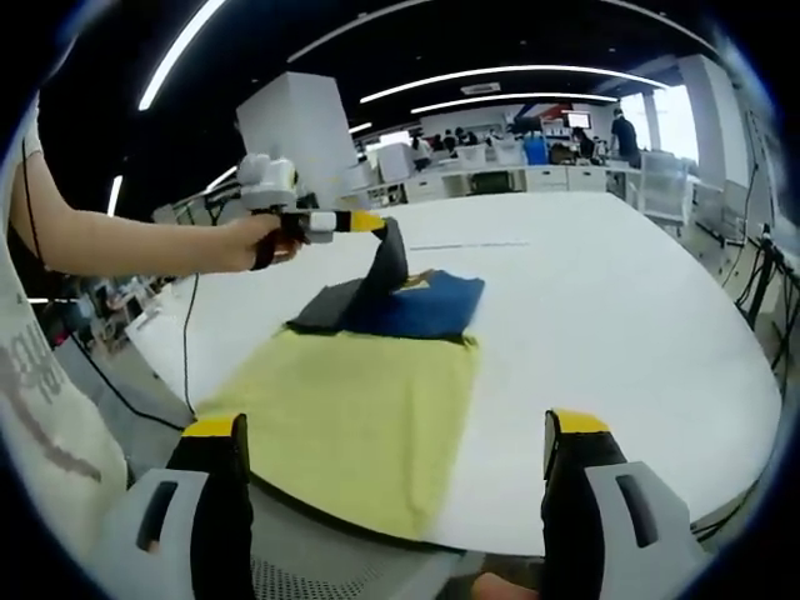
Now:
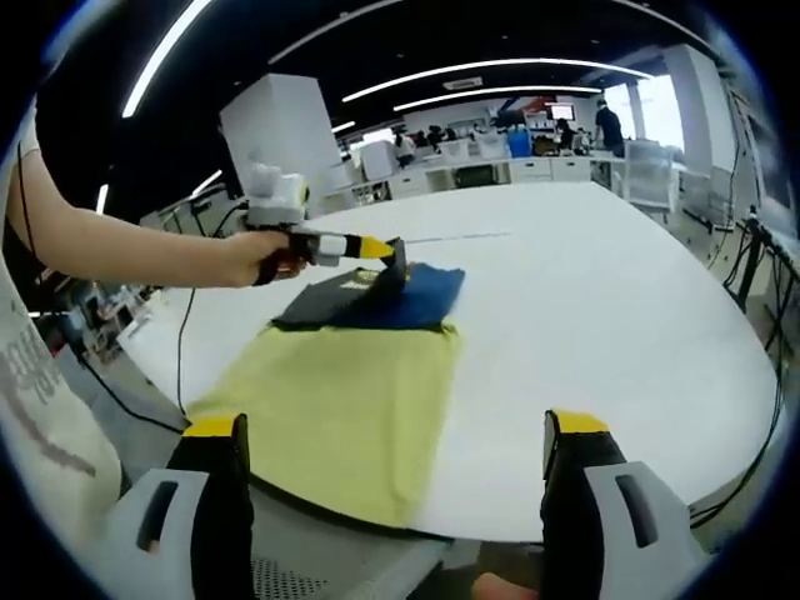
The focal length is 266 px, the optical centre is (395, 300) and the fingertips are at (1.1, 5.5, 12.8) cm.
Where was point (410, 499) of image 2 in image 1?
[429, 511]
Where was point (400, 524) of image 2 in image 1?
[417, 537]
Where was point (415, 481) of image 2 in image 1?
[434, 493]
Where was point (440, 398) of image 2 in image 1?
[459, 408]
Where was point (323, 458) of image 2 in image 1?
[338, 467]
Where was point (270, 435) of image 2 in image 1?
[281, 440]
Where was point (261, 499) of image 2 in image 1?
[275, 507]
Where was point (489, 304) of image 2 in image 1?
[508, 315]
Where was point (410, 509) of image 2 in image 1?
[428, 521]
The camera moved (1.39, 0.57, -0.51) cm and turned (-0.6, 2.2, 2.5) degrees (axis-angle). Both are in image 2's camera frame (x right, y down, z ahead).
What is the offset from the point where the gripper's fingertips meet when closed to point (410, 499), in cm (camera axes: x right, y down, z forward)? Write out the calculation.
Same point in image 1: (429, 511)
Lens distortion: too large to triangulate
Depth ~ 16.0 cm
Right of the camera ~ 1.2 cm
Down from the camera ~ 15.2 cm
Offset = (right, down, depth) - fingertips = (1.2, 15.2, 16.0) - (1.1, 5.5, 12.8) = (0.1, 9.7, 3.2) cm
Between the fingers? no
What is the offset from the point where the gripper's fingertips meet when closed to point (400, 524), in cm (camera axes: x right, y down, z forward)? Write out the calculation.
Same point in image 1: (417, 537)
Lens distortion: too large to triangulate
Depth ~ 14.4 cm
Right of the camera ~ 0.4 cm
Down from the camera ~ 16.6 cm
Offset = (right, down, depth) - fingertips = (0.4, 16.6, 14.4) - (1.1, 5.5, 12.8) = (-0.7, 11.1, 1.6) cm
Between the fingers? no
